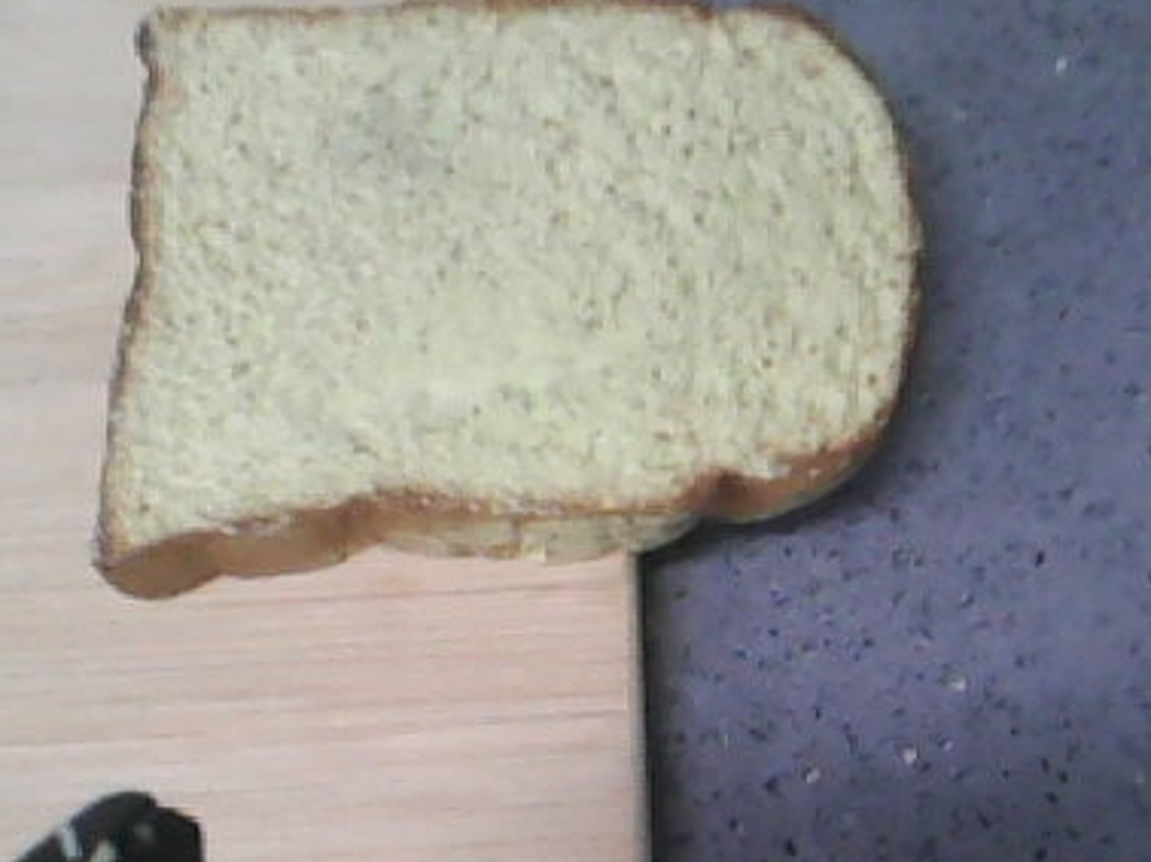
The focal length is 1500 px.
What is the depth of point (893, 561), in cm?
27.7
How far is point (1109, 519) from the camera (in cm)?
27.8
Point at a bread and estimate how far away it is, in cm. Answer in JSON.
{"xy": [510, 272], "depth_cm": 26.8}
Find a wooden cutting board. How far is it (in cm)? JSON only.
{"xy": [403, 741], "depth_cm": 25.0}
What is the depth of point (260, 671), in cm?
25.6
